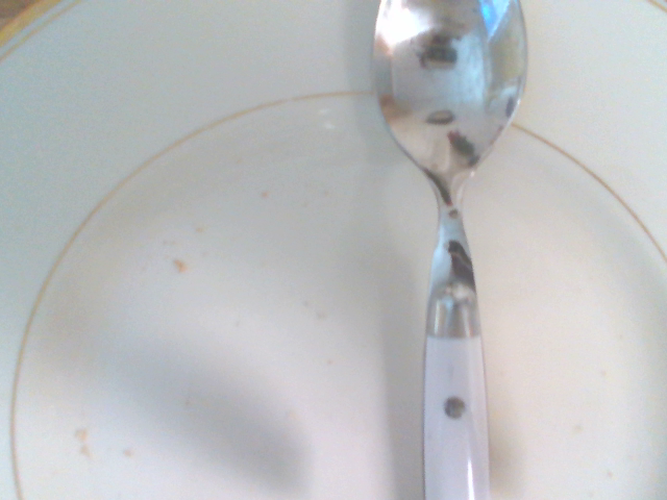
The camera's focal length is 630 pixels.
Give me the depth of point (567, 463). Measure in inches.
It's roughly 6.2 inches from the lens.
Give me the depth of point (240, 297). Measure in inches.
It's roughly 6.4 inches from the lens.
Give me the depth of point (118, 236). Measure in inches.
It's roughly 6.4 inches from the lens.
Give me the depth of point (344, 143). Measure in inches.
It's roughly 6.3 inches from the lens.
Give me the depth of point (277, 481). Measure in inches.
It's roughly 6.3 inches from the lens.
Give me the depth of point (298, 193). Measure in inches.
It's roughly 6.4 inches from the lens.
